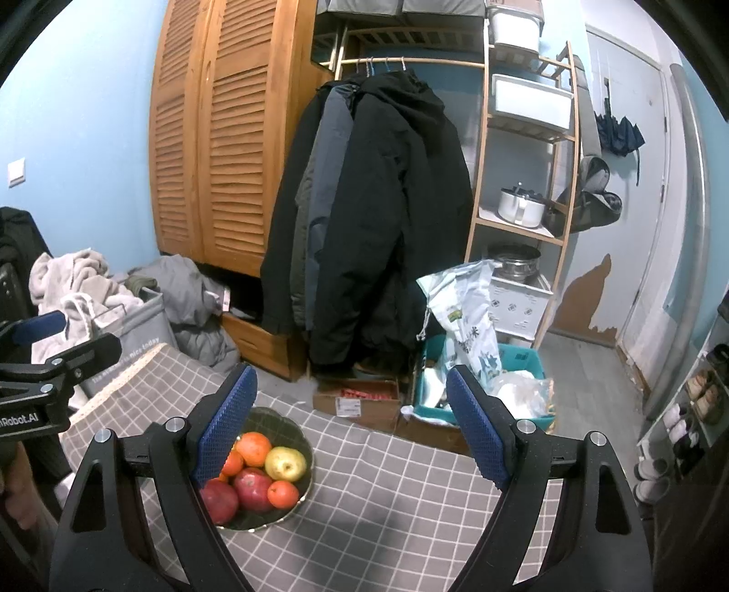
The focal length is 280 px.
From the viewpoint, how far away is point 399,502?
0.355 m

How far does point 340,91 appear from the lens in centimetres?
58.6

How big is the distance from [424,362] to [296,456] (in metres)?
0.414

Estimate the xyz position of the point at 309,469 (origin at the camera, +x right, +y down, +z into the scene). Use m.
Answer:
(-0.065, 0.262, 0.360)

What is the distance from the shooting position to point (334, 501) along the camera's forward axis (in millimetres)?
342

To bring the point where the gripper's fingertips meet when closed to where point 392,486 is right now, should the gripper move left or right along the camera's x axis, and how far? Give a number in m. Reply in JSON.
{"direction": "right", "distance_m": 0.064}

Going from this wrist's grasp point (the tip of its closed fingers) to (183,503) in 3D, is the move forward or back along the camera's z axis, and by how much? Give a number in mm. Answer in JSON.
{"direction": "back", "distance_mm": 86}

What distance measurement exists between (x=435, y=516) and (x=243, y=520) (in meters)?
0.304

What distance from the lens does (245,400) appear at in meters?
0.099

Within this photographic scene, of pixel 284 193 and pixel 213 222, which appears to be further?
pixel 213 222

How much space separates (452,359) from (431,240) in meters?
0.288

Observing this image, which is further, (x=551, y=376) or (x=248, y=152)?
(x=551, y=376)

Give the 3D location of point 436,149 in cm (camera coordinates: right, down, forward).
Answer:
(24.5, -42.7, 72.0)

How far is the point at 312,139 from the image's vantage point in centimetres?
63.3

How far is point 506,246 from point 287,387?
0.978 m

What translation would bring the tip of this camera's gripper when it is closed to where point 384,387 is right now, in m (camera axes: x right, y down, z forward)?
(0.104, 0.273, 0.770)

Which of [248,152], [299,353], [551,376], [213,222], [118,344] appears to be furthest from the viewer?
[551,376]

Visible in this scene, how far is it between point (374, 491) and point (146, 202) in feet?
4.507

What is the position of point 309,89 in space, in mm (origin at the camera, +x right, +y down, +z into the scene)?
(-127, -597, 653)

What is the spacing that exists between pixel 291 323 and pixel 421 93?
2.574 ft

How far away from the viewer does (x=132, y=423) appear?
1.345 ft

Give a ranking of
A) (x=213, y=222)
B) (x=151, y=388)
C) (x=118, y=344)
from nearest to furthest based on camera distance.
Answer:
(x=118, y=344) → (x=151, y=388) → (x=213, y=222)

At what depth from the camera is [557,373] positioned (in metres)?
1.139

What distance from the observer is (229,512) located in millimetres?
270

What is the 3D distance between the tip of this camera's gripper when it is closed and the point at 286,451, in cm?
32.5

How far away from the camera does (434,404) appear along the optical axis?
61.1 centimetres

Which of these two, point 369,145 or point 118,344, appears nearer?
point 118,344
